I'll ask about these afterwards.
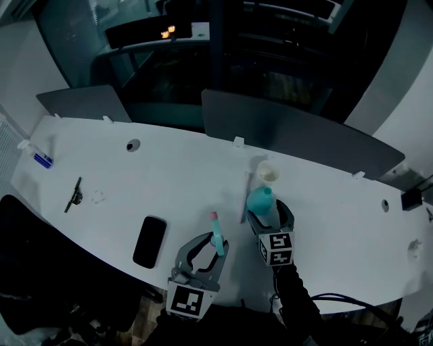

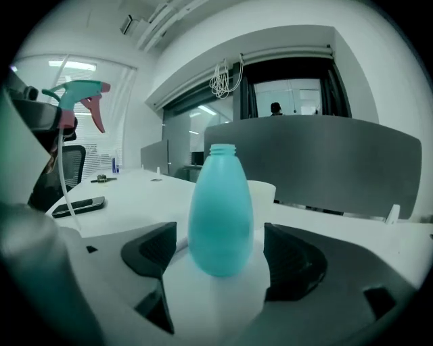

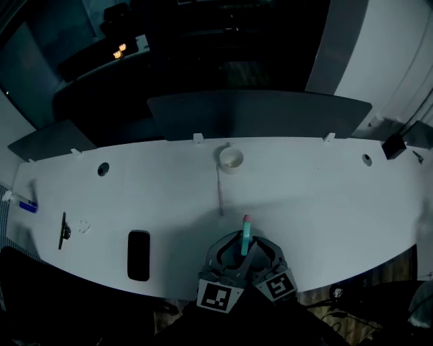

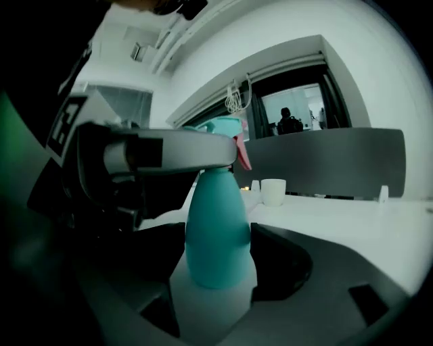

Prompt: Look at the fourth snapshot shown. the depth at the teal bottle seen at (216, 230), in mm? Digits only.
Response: 69

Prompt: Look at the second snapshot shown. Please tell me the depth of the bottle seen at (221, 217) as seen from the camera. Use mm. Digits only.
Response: 78

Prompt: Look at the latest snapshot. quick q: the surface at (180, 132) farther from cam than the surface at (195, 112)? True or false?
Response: False

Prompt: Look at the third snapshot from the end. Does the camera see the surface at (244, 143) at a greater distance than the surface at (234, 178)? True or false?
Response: True

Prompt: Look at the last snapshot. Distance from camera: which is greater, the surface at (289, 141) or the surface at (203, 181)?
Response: surface at (289, 141)

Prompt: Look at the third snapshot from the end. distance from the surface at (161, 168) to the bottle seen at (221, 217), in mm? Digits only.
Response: 747

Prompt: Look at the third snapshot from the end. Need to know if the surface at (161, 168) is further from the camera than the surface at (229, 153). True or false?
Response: True

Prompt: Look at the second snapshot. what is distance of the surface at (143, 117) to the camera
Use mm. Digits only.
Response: 1202

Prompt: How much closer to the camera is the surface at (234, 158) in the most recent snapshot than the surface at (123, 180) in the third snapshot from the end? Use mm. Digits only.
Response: 406

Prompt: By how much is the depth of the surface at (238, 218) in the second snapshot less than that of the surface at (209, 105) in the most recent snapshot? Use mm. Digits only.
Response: 985

